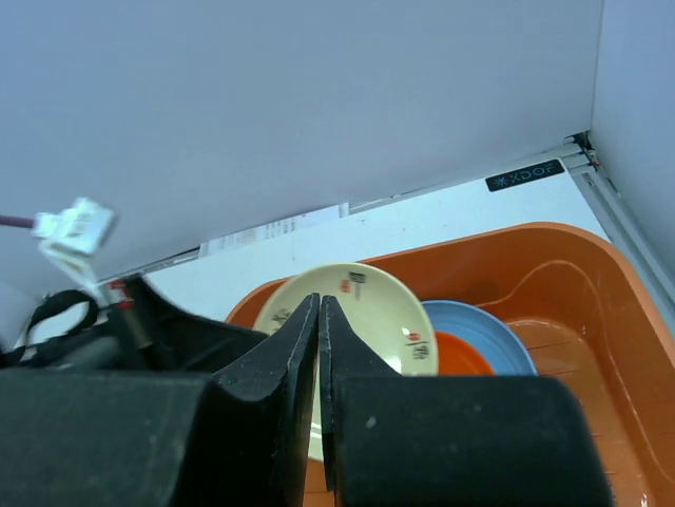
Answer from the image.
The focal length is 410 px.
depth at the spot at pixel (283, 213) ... 0.791 meters
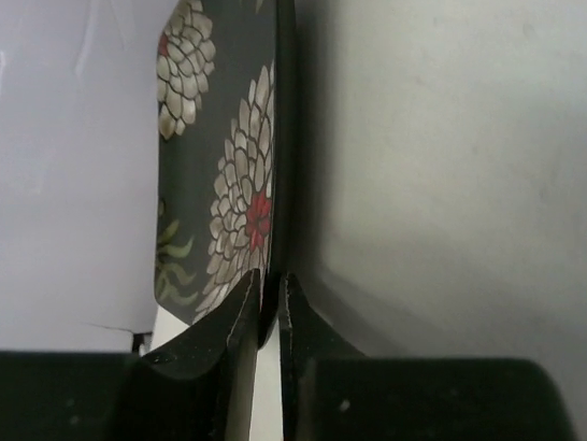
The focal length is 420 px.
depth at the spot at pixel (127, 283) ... 0.442 meters
